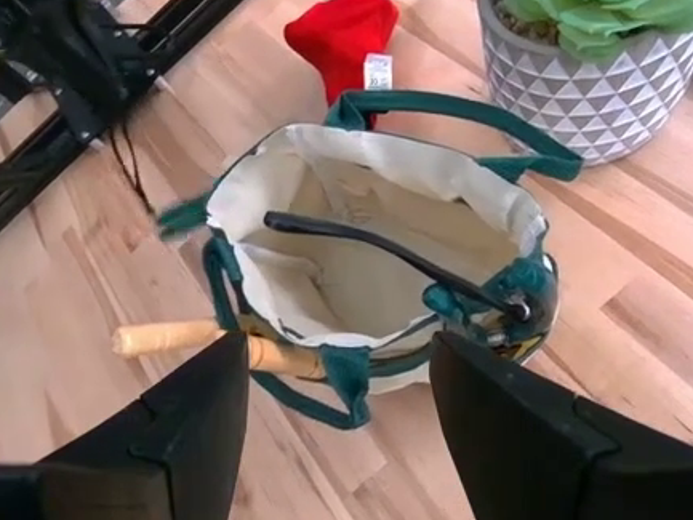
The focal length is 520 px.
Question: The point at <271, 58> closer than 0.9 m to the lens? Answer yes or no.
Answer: Yes

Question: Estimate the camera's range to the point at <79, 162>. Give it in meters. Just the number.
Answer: 0.604

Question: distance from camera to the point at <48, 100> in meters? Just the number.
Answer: 0.671

